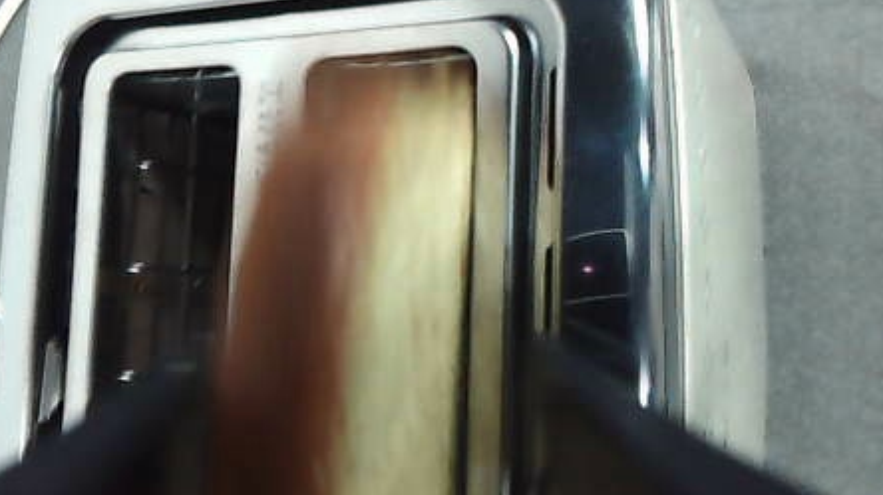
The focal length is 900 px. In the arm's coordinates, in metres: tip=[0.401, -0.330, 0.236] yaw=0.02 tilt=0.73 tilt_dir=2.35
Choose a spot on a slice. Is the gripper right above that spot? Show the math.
Slice: pixel (356, 362)
Where the gripper would land: (395, 362)
Gap right in the image ~ -0.005 m
Gap up in the image ~ 0.000 m
Image right, in the arm's axes = (cos(yaw), sin(yaw)) = (cos(0.02), sin(0.02)) = (1.000, 0.020)
Image up, in the arm's axes = (-sin(yaw), cos(yaw)) = (-0.020, 1.000)
Move = gap right * image right + gap up * image up = -0.005 * (1.000, 0.020) + 0.000 * (-0.020, 1.000) = (-0.005, 0.000) m
New position = tip + move = (0.401, -0.330) + (-0.005, 0.000) = (0.396, -0.330) m
Length of the move = sqrt((-0.005)**2 + 0.000**2) = 0.005 m
Lined up (within 0.02 m)? 0.005 < 0.02, so yes
